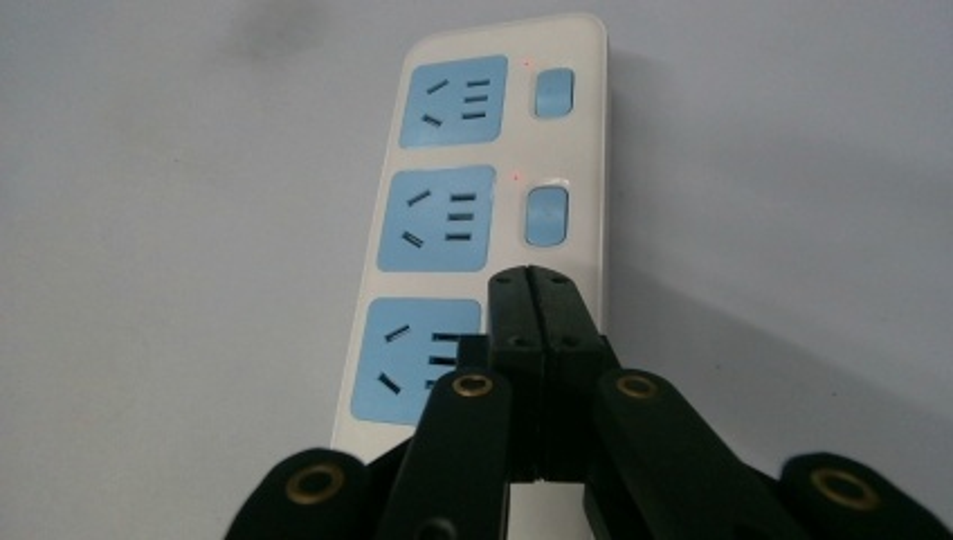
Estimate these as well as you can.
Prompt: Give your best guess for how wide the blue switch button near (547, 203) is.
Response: 11 millimeters

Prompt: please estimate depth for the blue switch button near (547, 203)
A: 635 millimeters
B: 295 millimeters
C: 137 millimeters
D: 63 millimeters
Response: C: 137 millimeters

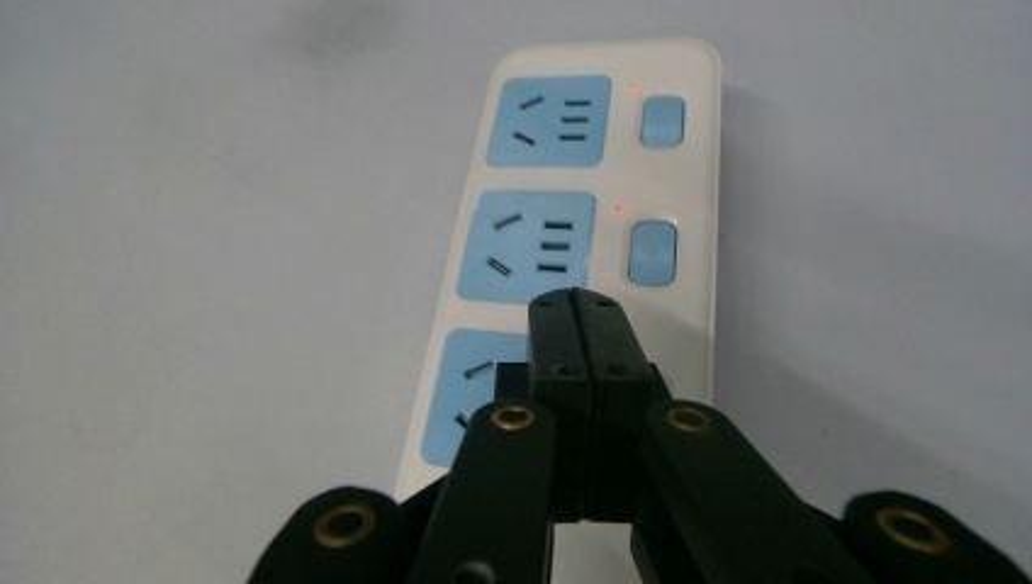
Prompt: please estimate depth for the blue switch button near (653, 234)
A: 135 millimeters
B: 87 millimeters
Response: A: 135 millimeters

